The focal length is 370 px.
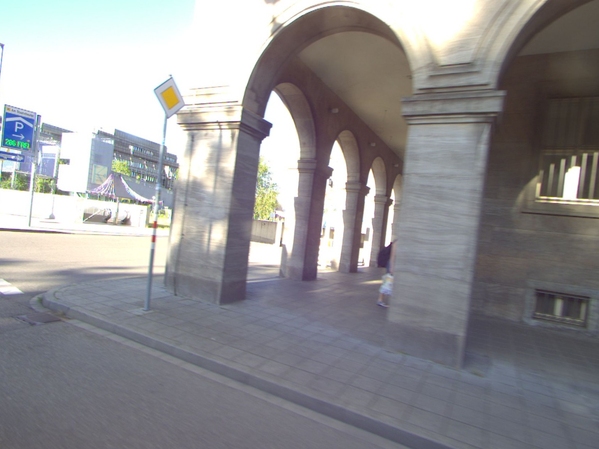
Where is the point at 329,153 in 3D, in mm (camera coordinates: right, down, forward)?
(826, -1880, 10267)

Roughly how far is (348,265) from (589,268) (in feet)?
23.5

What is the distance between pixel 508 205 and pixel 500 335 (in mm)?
2488

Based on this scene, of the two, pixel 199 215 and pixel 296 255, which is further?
pixel 296 255

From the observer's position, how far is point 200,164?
6239 millimetres

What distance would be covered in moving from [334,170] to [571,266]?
19.3 feet

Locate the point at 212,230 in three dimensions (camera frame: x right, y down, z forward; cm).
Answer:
(-144, 10, 608)

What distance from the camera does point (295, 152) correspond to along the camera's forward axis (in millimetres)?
9881

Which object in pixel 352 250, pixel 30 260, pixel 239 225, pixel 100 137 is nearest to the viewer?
pixel 239 225

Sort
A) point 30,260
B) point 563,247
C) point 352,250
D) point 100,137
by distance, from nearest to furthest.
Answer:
point 563,247, point 30,260, point 352,250, point 100,137

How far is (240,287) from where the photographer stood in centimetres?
634

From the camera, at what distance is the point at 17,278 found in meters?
6.66

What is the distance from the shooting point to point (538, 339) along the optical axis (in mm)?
5953

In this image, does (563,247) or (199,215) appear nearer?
(199,215)

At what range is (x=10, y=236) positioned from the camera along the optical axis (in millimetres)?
11801

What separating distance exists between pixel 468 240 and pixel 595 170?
373 inches

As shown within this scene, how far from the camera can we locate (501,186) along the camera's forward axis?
7.25 metres

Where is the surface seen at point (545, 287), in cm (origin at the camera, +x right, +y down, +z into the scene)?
(452, 112, 680)

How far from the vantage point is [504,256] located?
7.14 m

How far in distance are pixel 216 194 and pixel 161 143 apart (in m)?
1.27

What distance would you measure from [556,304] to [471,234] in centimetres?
398

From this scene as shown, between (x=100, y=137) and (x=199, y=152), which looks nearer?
(x=199, y=152)

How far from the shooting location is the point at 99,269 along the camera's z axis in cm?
841
